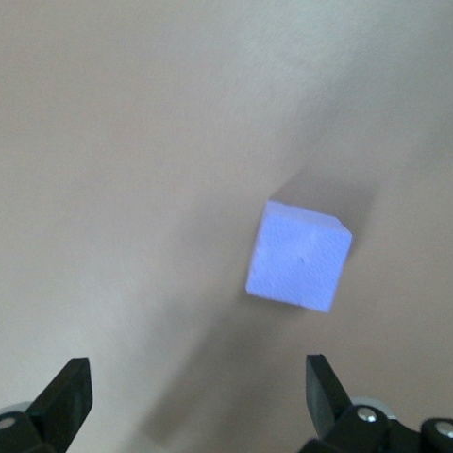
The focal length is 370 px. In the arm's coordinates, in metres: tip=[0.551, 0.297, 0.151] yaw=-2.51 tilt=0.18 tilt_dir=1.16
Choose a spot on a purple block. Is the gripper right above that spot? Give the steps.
Purple block: pixel (299, 257)
Where the gripper would land: (237, 262)
Offset right in the picture ≈ 0.048 m
Offset up in the picture ≈ 0.022 m
Picture right, in the arm's axes = (cos(yaw), sin(yaw)) = (cos(-2.51), sin(-2.51)) = (-0.807, -0.590)
Picture up, in the arm's axes = (-sin(yaw), cos(yaw)) = (0.590, -0.807)
Move = offset right × picture right + offset up × picture up = 0.048 × (-0.807, -0.590) + 0.022 × (0.590, -0.807) = (-0.026, -0.046) m
New position = tip + move = (0.551, 0.297) + (-0.026, -0.046) = (0.525, 0.251) m
Distance to move = √((-0.026)² + (-0.046)²) = 0.053 m
Lined up (within 0.02 m)? 0.053 ≥ 0.02, so no
